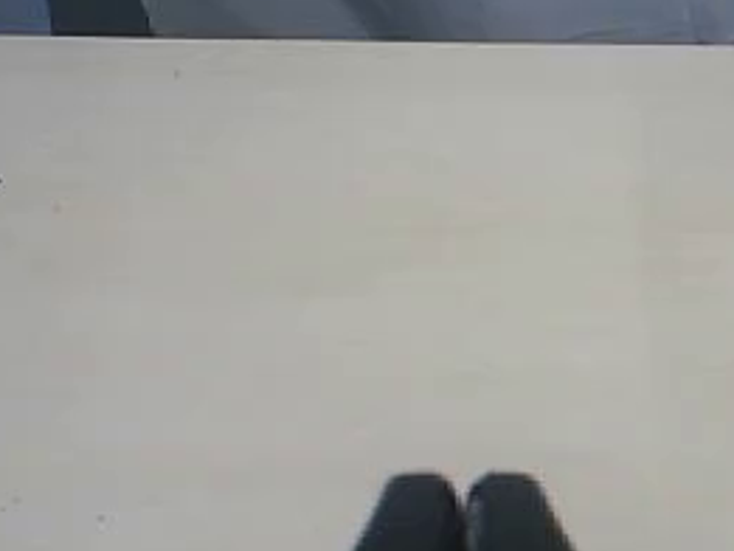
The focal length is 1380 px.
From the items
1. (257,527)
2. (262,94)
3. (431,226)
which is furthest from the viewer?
(262,94)

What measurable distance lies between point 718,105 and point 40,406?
13.62 inches

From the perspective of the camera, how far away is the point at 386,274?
528 millimetres

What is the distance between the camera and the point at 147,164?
0.610 metres

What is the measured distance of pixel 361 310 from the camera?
506mm

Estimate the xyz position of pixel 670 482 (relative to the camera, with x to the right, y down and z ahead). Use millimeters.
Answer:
(92, 63, 420)

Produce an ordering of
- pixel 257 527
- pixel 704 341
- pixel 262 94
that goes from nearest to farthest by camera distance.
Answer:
pixel 257 527 → pixel 704 341 → pixel 262 94

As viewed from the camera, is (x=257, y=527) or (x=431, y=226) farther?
(x=431, y=226)

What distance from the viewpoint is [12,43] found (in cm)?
73.4

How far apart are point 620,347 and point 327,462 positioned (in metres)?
0.115

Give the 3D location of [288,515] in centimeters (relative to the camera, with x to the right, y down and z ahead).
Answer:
(-2.3, 7.1, 41.6)

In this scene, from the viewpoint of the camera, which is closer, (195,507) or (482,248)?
(195,507)

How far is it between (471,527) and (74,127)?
1.852 ft

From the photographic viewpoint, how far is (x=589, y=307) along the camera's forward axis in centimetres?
50.1

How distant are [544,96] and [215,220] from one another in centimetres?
18.2

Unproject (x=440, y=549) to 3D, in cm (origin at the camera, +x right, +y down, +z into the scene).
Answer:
(0.5, 2.0, 10.1)

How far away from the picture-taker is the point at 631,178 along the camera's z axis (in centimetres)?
58.4

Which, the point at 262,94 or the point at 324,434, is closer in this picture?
the point at 324,434

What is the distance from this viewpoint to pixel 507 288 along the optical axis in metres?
0.515

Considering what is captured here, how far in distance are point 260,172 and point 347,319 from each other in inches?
4.81

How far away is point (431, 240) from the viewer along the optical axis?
54.6cm

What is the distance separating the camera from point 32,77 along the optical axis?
693mm

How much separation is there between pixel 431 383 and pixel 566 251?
101 millimetres
